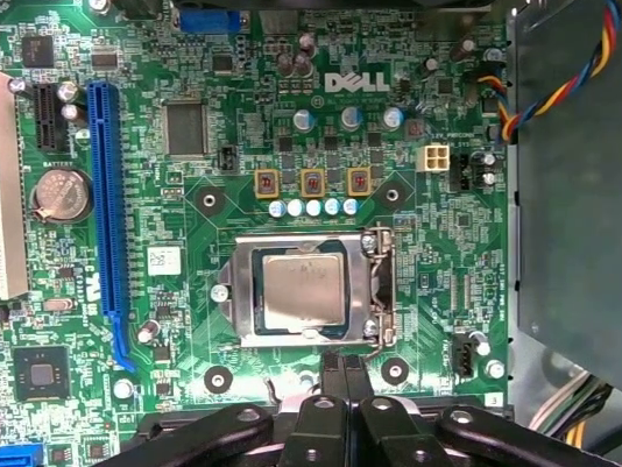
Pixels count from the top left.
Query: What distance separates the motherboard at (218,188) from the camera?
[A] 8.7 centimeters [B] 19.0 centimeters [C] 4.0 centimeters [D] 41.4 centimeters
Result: B
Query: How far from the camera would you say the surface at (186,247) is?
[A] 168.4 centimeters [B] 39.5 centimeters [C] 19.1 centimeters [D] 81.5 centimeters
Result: C
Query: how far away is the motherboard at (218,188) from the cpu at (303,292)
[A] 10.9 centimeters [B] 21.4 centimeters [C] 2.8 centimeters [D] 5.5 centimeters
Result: D
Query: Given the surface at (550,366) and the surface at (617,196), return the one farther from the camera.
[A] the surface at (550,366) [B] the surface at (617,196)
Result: A
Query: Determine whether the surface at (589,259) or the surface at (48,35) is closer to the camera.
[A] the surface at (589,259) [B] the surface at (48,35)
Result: A
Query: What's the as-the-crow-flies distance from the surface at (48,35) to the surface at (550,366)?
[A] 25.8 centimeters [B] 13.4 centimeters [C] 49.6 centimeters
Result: A
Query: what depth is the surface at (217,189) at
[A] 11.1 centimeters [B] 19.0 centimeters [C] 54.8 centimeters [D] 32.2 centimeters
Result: B
